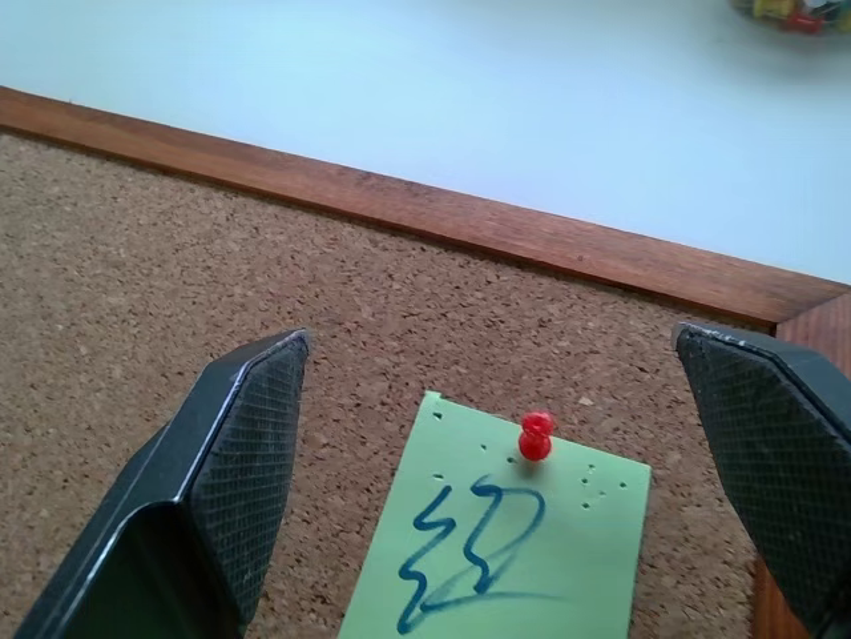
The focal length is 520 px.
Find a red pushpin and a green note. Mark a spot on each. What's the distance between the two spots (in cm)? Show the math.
Red pushpin: pixel (533, 435), depth: about 11.2 cm
Green note: pixel (512, 539), depth: about 10.9 cm
Difference in the image plane: about 2.2 cm
Depth difference = 11.2 - 10.9 = 0.3 cm
Distance = sqrt(difference in the image plane^2 + depth difference^2) = sqrt(2.2^2 + 0.3^2) = 2.2 cm
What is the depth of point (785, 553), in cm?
6.9
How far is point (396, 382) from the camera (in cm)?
13.0
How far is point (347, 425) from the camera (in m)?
0.12
